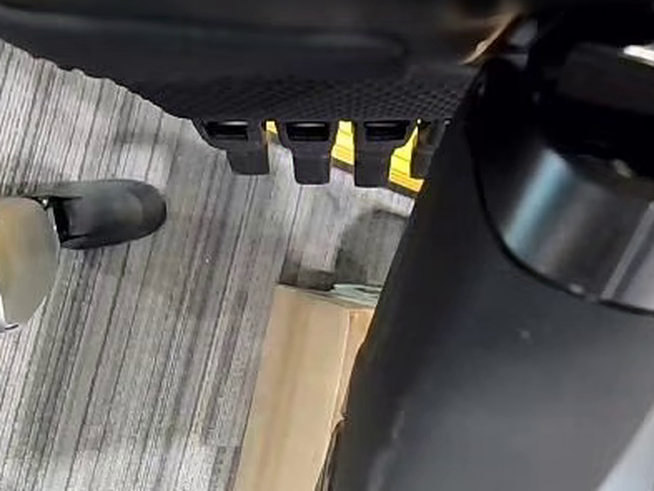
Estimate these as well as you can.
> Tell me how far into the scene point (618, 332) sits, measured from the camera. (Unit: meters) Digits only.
0.065
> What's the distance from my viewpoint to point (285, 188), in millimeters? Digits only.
655
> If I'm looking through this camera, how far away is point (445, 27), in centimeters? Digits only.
5.6
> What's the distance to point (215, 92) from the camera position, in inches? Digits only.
3.4
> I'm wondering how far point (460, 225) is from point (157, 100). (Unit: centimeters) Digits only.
6.1
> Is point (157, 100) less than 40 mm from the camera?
no
